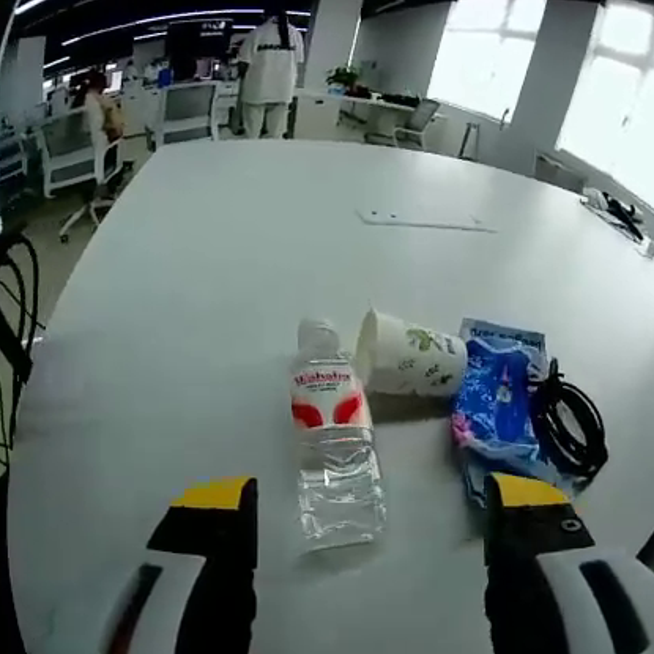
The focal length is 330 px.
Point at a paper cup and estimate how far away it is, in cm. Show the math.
Position in the image: (404, 360)
Endpoints: (399, 392), (420, 326)
Span in the image = sqrt((420 - 399)^2 + (392 - 326)^2) = 69 px
Real span ≈ 5.3 cm
Distance from the camera = focal length * real span / span in the image = 330 * 5.3 / 69 = 25.3 cm
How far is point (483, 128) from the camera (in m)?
2.96
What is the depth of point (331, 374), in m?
0.22
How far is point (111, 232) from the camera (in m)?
0.38
